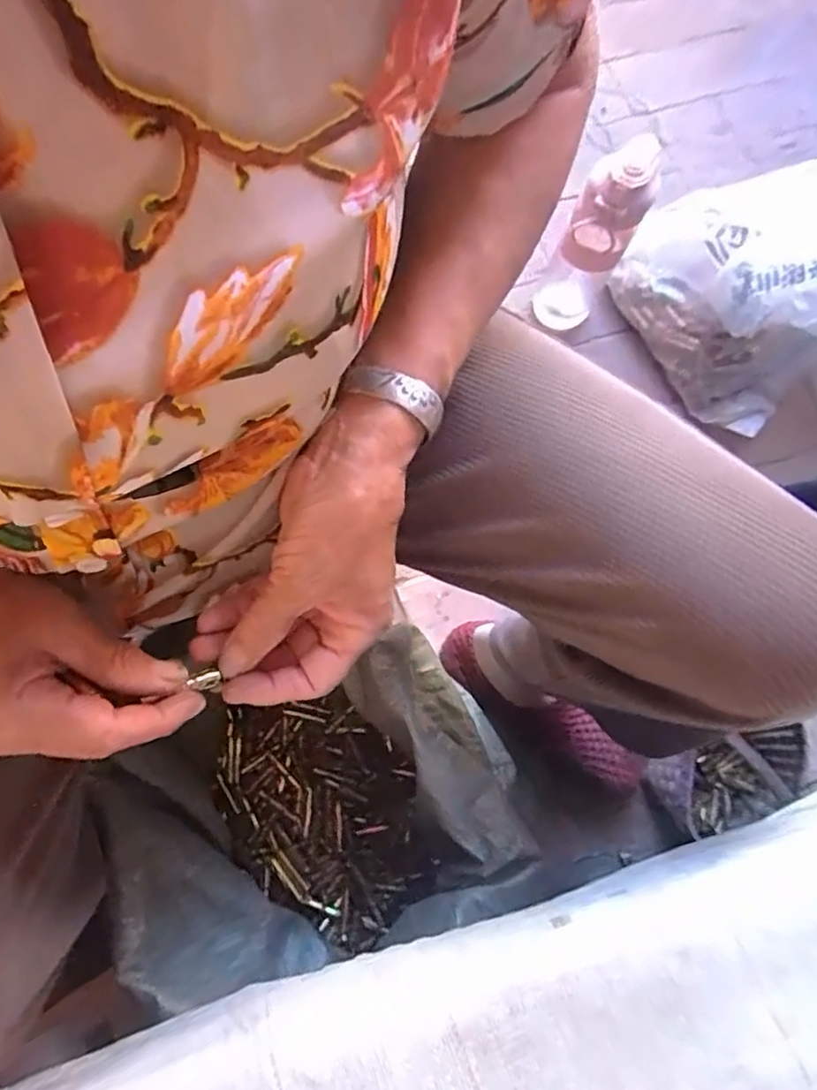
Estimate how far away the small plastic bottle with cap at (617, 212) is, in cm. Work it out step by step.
Opposite edges: (653, 134), (574, 268)
True size ~ 17.2 cm
Size in the image = sqrt((653 - 574)**2 + (268 - 134)**2) = 156 px
Focal length ~ 610 px
Distance from the camera = focal length * true size / size in the image = 610 * 17.2 / 156 = 67.3 cm
